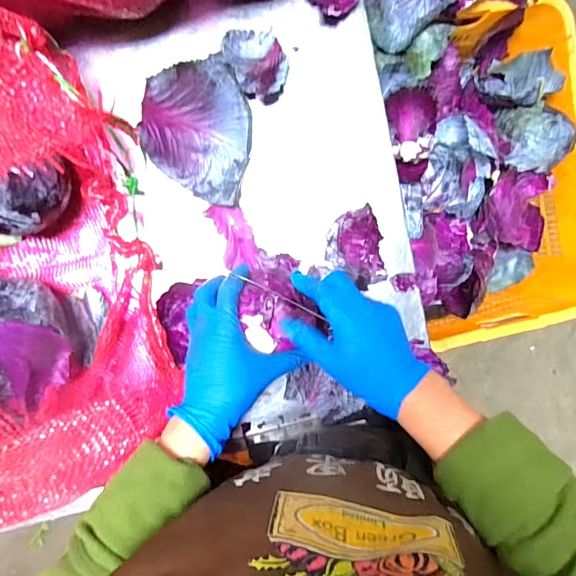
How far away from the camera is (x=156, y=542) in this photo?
0.269 m

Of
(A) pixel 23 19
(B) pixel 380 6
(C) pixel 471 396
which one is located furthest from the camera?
(C) pixel 471 396

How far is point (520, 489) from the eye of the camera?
0.308m

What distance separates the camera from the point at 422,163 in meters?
0.683

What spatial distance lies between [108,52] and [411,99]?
448mm

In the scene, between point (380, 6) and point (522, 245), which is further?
point (522, 245)

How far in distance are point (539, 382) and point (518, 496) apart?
54.17 inches

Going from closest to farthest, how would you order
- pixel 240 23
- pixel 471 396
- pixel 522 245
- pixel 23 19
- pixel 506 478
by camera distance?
pixel 506 478 < pixel 23 19 < pixel 240 23 < pixel 522 245 < pixel 471 396

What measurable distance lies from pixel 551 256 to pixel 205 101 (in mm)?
787

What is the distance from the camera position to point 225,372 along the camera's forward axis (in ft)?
1.248

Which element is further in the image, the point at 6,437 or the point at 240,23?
the point at 240,23

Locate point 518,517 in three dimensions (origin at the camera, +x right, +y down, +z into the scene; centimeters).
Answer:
(16.9, 16.9, 30.3)

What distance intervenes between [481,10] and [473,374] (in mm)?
1084

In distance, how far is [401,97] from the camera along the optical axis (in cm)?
66.7

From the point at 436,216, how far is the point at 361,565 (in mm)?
684

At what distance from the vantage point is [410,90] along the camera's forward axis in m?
0.657

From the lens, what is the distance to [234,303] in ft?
1.354

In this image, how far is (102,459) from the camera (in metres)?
0.404

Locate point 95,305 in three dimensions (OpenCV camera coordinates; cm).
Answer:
(-23.2, 2.1, 49.8)

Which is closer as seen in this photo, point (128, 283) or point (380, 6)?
point (128, 283)

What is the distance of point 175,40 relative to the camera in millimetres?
491

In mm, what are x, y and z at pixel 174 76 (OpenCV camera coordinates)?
(-126, -234, 456)

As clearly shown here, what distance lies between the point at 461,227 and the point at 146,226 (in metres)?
0.598
